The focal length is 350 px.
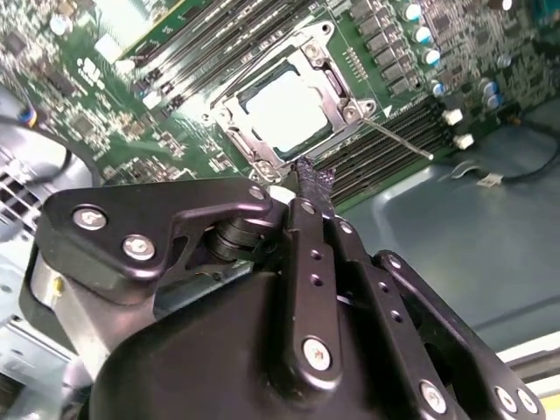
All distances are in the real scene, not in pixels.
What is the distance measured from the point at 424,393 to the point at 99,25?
0.794ft

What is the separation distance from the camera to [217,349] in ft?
0.205

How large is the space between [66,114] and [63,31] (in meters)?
0.054

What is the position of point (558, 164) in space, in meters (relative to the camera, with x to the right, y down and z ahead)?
(0.153, -0.024, 0.187)

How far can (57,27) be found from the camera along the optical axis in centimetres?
20.4

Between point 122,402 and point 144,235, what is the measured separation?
3.4 centimetres

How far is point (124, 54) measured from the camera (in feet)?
0.604

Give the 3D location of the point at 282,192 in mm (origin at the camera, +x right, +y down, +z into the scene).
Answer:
(1, -6, 134)

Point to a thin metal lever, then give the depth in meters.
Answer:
(398, 140), 0.234 meters

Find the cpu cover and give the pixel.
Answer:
(343, 98)

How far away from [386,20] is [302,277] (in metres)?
0.182

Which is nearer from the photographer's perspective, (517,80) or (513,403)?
(513,403)

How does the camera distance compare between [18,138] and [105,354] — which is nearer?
[105,354]

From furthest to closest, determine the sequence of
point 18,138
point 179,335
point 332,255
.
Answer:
point 18,138, point 332,255, point 179,335

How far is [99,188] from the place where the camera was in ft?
0.261

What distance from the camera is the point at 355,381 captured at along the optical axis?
0.070 m

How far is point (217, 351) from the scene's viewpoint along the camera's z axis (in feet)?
0.204

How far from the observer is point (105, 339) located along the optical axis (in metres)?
0.063

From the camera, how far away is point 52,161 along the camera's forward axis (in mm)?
268
